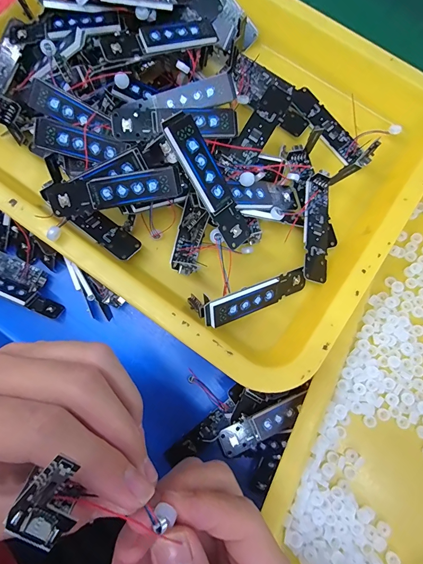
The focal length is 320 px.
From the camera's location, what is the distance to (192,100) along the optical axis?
215 millimetres

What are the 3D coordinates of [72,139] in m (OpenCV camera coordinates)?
(-0.084, -0.086, 0.196)

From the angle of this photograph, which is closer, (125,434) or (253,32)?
(125,434)

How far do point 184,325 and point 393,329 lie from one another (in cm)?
16.6

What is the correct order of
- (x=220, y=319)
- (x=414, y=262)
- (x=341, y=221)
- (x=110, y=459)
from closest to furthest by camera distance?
(x=110, y=459) → (x=220, y=319) → (x=341, y=221) → (x=414, y=262)

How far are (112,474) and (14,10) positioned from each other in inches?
12.33

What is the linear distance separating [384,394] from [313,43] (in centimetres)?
27.6

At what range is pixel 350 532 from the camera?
0.708 ft

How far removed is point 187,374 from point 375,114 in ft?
0.859

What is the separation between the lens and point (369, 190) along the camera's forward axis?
0.802 ft

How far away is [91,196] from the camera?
192 mm

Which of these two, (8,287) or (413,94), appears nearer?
(413,94)

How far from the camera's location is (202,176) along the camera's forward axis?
0.576ft

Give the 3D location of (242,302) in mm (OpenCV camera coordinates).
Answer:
(19, 13, 197)

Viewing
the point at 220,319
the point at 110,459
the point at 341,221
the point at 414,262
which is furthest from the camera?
the point at 414,262

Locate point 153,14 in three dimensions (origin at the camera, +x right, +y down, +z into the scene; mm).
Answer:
(-42, -192, 232)

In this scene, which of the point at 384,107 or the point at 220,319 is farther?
the point at 384,107

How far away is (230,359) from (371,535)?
162 millimetres

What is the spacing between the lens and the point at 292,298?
0.722 ft

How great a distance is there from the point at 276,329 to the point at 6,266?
0.229 m

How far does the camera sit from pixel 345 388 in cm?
23.7

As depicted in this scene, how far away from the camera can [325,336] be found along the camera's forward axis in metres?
0.191

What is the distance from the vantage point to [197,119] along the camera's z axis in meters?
0.203
